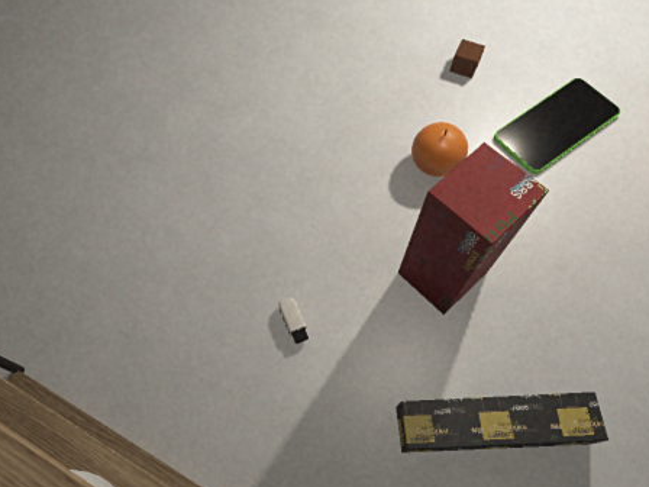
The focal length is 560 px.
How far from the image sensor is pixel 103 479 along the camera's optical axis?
15.23 inches

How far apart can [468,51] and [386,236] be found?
0.951ft

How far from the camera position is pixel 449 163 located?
678mm

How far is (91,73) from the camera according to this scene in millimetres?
789

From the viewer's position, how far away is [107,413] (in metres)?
0.59

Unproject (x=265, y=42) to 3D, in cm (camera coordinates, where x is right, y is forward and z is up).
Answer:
(-8.8, 81.7, 29.7)

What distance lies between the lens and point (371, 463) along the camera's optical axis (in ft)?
1.89

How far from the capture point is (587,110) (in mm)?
760

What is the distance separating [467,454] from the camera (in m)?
0.58

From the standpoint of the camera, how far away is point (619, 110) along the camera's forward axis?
0.76 metres

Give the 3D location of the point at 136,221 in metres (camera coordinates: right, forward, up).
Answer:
(-0.239, 0.687, 0.029)

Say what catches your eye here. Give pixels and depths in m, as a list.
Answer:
- box (500, 422): 0.559 m
- plug (293, 319): 0.621 m
- phone (557, 125): 0.750 m
